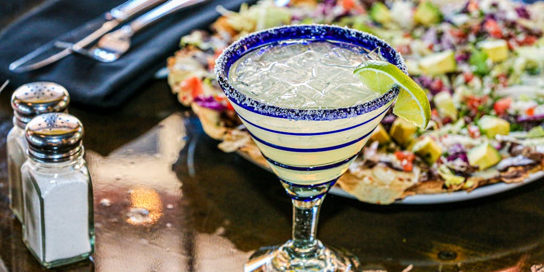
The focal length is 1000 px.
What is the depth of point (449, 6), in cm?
100.0
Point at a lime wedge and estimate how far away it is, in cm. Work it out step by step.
Position in the image: (407, 95)
Edge pixels: (364, 62), (430, 118)
Size in the image = sqrt((430 - 364)**2 + (118 - 62)**2) = 87 px
True size ~ 5.0 cm
Depth = focal length * true size / size in the image = 1000 * 5.0 / 87 = 57.5 cm
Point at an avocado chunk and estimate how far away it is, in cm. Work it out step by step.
Position in the image: (438, 63)
Edge pixels: (419, 67), (455, 60)
Size in the image = sqrt((455 - 419)**2 + (67 - 60)**2) = 37 px
True size ~ 3.2 cm
Depth = focal length * true size / size in the image = 1000 * 3.2 / 37 = 86.5 cm
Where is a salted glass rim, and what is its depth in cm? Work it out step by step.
Position in the image: (304, 34)
Edge pixels: (214, 70), (405, 67)
Size in the image = sqrt((405 - 214)**2 + (70 - 67)**2) = 191 px
True size ~ 11.9 cm
Depth = focal length * true size / size in the image = 1000 * 11.9 / 191 = 62.3 cm
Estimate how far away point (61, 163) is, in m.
0.647
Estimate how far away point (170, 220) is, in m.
0.703
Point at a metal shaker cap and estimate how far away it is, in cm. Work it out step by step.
Position in the image: (38, 100)
Edge pixels: (13, 108), (67, 92)
Size in the image = sqrt((67 - 13)**2 + (108 - 92)**2) = 56 px
True size ~ 3.9 cm
Depth = focal length * true size / size in the image = 1000 * 3.9 / 56 = 69.6 cm
